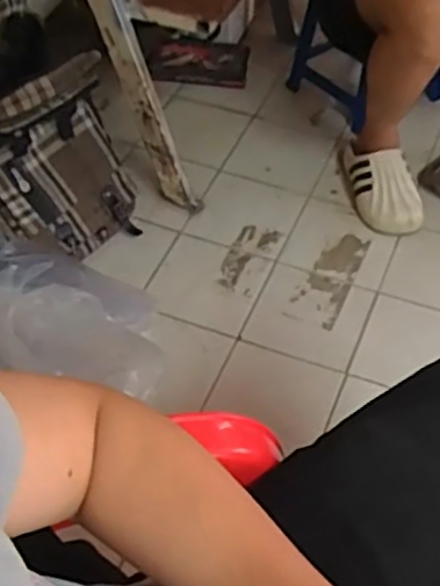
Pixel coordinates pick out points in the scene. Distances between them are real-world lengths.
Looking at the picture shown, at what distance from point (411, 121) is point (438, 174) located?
203 mm

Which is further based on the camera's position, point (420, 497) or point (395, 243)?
point (395, 243)

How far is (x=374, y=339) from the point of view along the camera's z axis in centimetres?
121.4

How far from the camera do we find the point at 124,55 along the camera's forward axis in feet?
3.853

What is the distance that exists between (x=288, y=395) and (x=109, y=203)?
45.7 cm

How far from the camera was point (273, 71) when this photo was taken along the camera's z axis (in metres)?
1.644

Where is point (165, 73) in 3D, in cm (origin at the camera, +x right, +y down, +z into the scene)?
(-11.4, -46.1, 160.1)

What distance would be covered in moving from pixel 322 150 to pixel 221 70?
29.3 centimetres

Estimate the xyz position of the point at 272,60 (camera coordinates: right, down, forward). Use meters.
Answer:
(0.118, -0.510, 1.669)

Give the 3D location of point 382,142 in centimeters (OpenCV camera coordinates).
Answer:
(30.0, -27.4, 135.7)

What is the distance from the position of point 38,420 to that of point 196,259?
3.167ft

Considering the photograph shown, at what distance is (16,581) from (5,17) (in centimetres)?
102.9

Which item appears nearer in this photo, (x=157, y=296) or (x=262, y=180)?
(x=157, y=296)

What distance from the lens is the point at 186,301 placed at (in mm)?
1245

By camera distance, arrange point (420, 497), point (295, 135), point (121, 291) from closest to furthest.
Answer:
point (420, 497)
point (121, 291)
point (295, 135)

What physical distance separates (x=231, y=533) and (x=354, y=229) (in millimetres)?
1078

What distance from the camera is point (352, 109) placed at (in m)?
1.562

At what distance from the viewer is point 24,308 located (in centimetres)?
93.1

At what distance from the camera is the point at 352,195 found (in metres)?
1.417

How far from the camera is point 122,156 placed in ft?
4.928

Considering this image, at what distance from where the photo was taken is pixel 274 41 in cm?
171.5

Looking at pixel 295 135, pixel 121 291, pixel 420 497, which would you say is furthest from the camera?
pixel 295 135

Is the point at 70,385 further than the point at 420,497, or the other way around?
the point at 420,497
